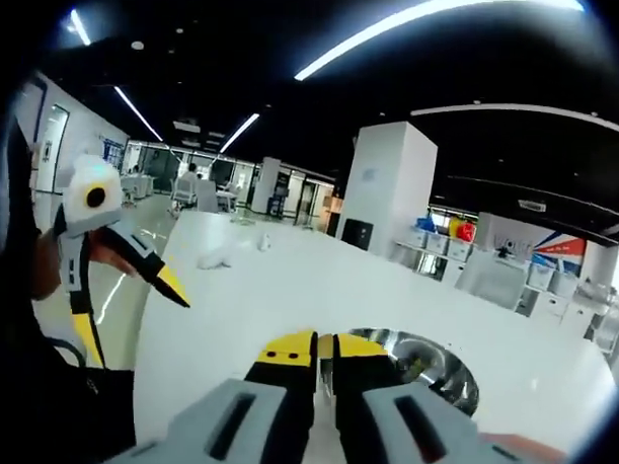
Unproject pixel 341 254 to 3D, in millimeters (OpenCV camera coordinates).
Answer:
(179, 127, 1173)

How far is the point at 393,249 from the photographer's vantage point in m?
2.94

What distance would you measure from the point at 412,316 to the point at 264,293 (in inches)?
16.51

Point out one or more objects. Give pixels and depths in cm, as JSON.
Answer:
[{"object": "bowl", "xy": [427, 365], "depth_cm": 21.5}]

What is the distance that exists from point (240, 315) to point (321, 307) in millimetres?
210

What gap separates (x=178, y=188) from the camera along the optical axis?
15.062ft

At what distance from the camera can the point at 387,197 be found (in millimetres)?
2857

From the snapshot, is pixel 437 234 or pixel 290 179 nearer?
pixel 437 234

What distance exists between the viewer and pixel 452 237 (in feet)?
6.68

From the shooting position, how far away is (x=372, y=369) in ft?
0.22

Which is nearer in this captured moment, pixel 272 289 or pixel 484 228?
pixel 272 289

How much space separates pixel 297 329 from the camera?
1.304 ft

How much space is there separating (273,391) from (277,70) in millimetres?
3315

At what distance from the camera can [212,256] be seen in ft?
2.10

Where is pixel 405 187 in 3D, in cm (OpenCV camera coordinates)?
(140.4, -64.8, 286.2)

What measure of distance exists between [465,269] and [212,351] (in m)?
1.37

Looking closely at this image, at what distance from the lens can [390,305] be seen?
59.2 centimetres

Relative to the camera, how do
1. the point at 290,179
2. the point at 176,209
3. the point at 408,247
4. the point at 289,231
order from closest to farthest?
1. the point at 289,231
2. the point at 408,247
3. the point at 176,209
4. the point at 290,179
